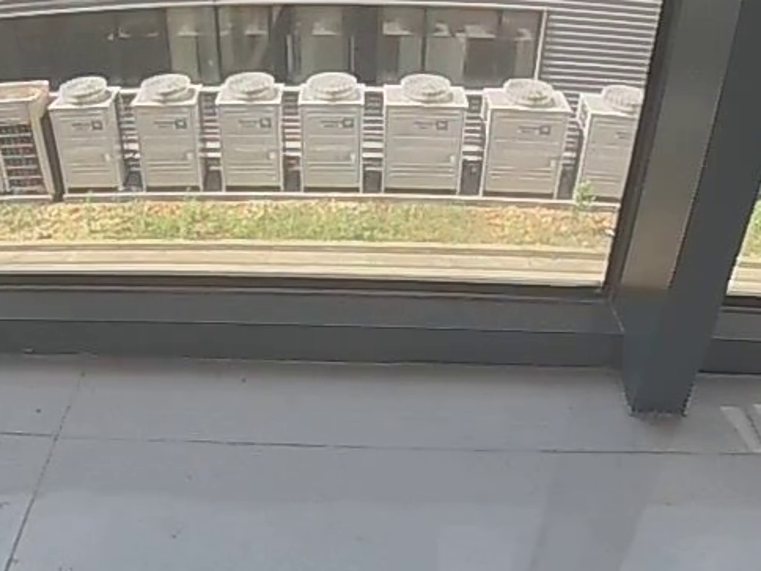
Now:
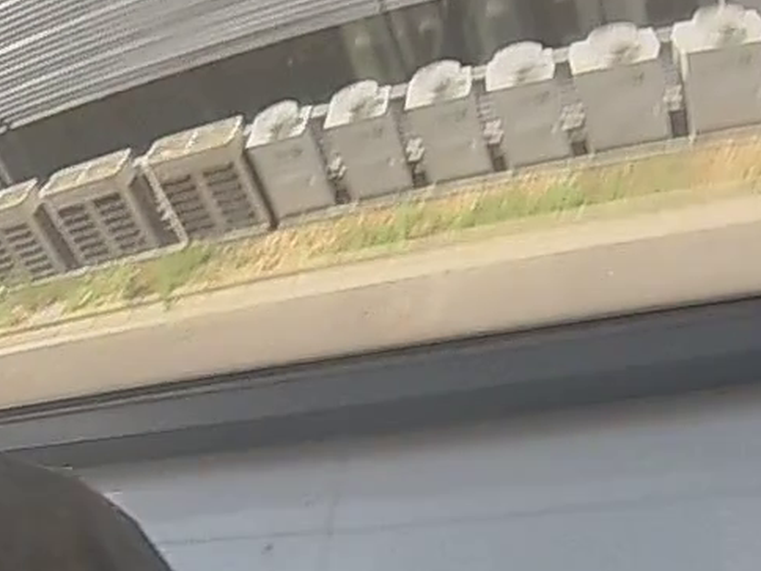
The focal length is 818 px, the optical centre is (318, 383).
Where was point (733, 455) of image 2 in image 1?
[453, 420]
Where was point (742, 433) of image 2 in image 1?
[464, 403]
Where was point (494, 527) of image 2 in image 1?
[218, 452]
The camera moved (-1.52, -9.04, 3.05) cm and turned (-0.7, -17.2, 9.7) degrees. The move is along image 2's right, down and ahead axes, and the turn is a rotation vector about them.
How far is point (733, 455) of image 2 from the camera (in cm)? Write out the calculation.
Match in image 1: (453, 420)
Lens distortion: too large to triangulate
Depth ~ 78.1 cm
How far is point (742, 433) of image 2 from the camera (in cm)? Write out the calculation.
Match in image 1: (464, 403)
Lens distortion: too large to triangulate
Depth ~ 79.5 cm
